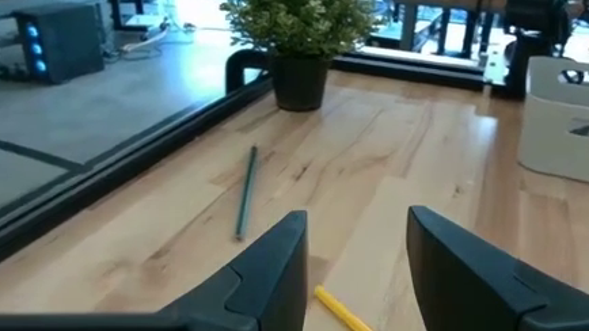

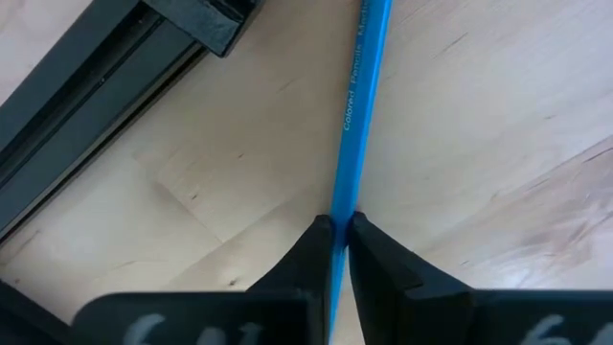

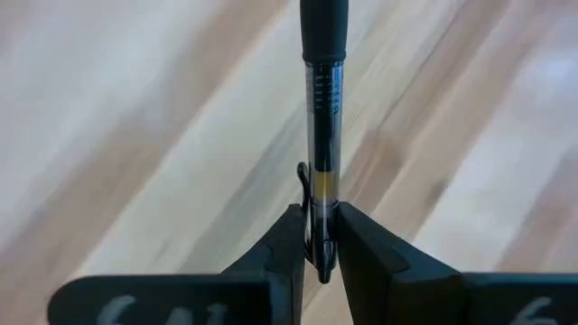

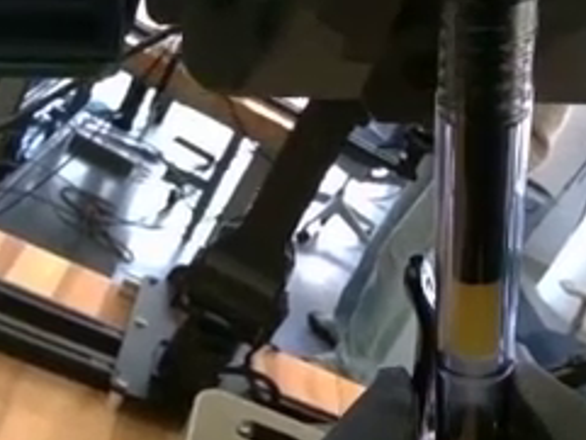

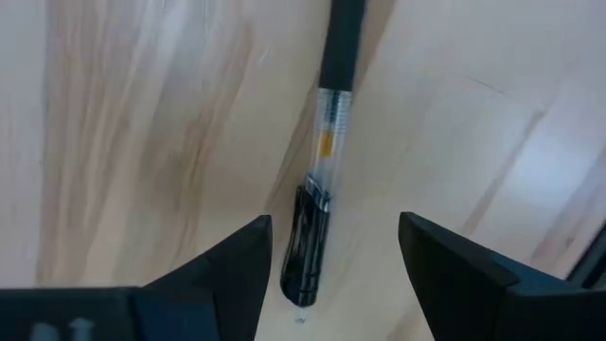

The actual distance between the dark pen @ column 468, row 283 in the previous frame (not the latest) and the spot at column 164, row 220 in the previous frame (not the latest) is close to 289.9 cm.
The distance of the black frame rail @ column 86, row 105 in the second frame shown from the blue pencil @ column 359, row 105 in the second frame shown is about 6.9 cm.
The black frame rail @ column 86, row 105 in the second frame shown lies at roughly 7.7 cm from the camera.
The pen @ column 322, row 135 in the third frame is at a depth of 8.4 cm.
